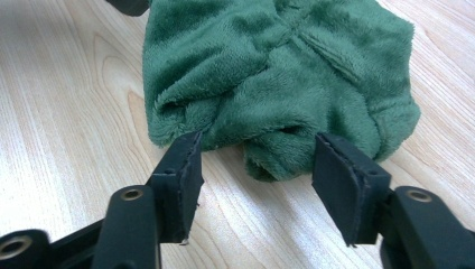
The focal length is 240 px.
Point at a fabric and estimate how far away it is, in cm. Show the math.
Pixel: (271, 71)
Edges: (145, 90), (409, 90)
Span in pixels = 409 - 145 = 264 px
Actual span ~ 13.7 cm
Distance from the camera = focal length * actual span / span in pixels = 240 * 13.7 / 264 = 12.5 cm
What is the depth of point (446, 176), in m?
0.152
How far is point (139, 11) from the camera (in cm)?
15.0
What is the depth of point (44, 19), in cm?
21.5
